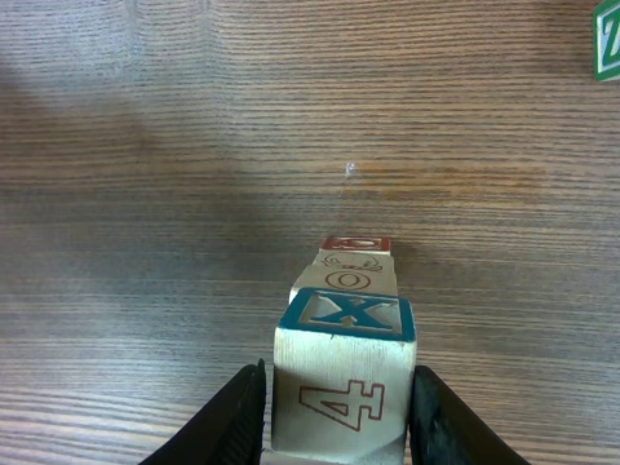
viewer distance to the point at x=500, y=65:
0.177 m.
the point at x=136, y=240 camera range:
0.225 m.
the point at x=563, y=39-the point at x=4, y=123 closer to camera:
The point at x=563, y=39.
depth reading for the point at x=169, y=227:
0.220 m.
the point at x=4, y=208 distance from viewpoint:
0.235 m.
the point at x=53, y=215 camera distance:
0.231 m.
Euclidean the point at x=4, y=208–the point at x=4, y=123:
0.045 m.
